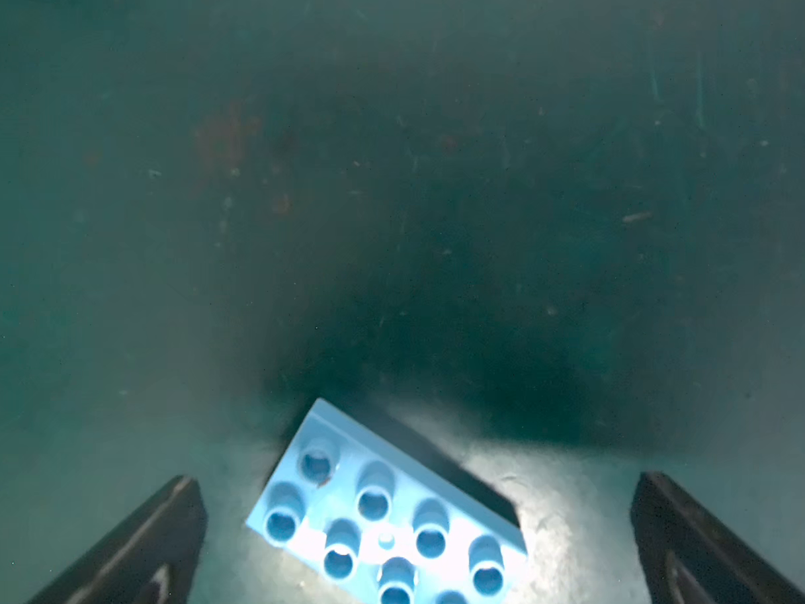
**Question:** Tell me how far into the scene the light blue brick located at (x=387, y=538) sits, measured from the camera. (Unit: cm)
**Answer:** 10.5 cm

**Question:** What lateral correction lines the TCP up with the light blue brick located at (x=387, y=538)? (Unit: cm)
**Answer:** 0.5 cm left

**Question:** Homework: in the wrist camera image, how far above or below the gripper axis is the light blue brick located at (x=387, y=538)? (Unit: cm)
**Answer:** 1.5 cm down

